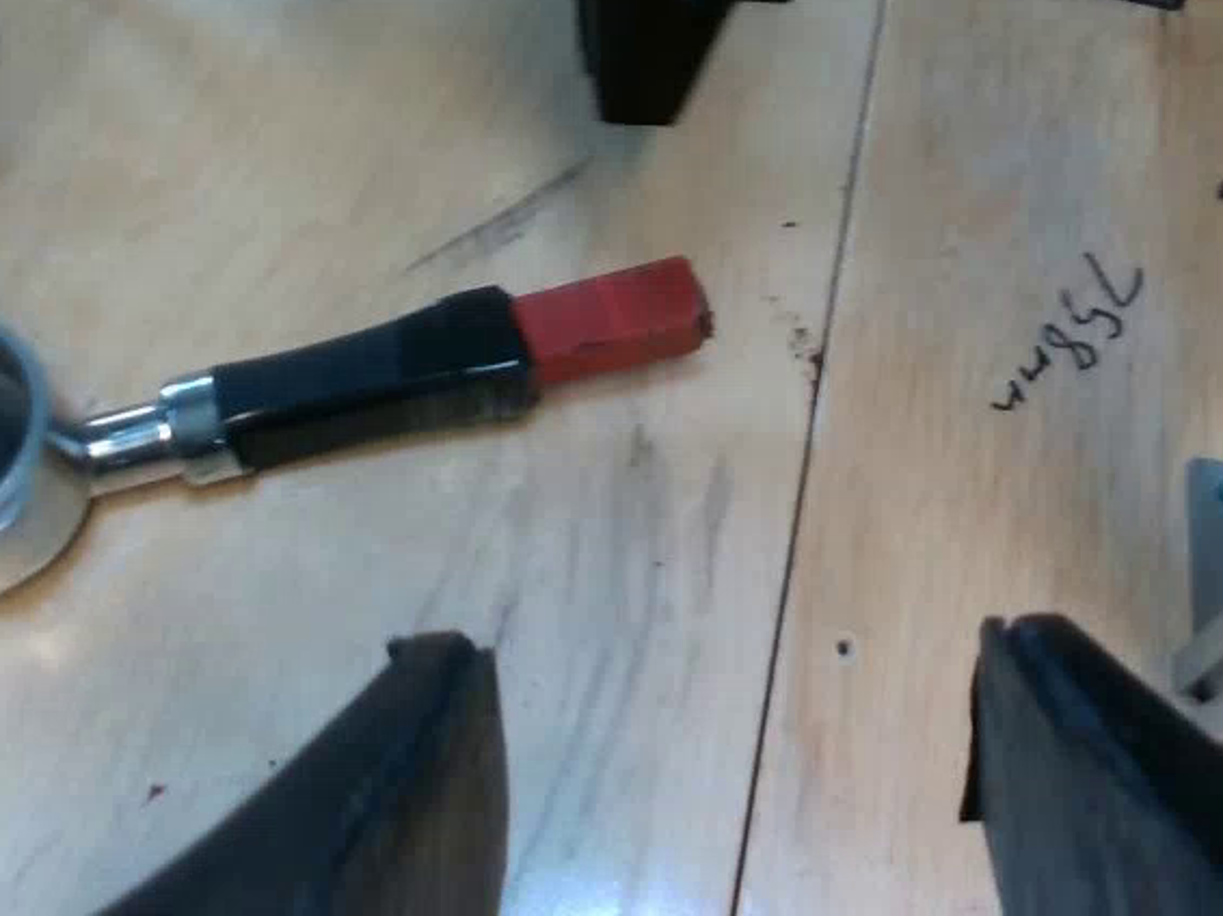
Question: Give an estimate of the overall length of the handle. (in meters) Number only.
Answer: 0.071

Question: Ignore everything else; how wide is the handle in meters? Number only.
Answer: 0.026

